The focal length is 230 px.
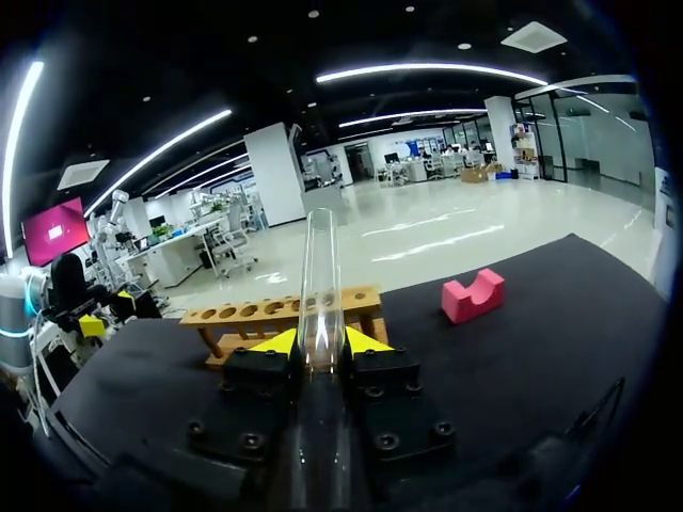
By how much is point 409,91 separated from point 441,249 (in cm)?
416.6

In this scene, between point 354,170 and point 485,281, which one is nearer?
point 485,281

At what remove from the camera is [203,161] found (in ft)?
16.359

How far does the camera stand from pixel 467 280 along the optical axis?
305 mm

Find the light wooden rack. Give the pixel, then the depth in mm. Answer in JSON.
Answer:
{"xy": [280, 312], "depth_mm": 210}

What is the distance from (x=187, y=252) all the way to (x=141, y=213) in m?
3.383

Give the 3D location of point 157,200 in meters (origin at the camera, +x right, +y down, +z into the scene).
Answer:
(-4.873, -1.381, 5.017)

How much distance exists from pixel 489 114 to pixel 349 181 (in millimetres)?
4610

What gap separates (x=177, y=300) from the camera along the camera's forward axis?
2462 mm

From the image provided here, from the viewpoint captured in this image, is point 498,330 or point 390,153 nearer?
point 498,330

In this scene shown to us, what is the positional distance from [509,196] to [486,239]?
2227 mm

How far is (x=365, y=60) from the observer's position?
2.526 metres

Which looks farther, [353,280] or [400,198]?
[400,198]

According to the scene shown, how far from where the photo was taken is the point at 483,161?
498.9 centimetres

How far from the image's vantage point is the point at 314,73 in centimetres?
274.0

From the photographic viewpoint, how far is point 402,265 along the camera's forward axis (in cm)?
207.4

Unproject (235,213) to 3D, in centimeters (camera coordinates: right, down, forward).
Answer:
(-136.0, -50.6, 311.8)

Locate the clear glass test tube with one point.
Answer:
[318, 280]

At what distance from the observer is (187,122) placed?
9.338 feet
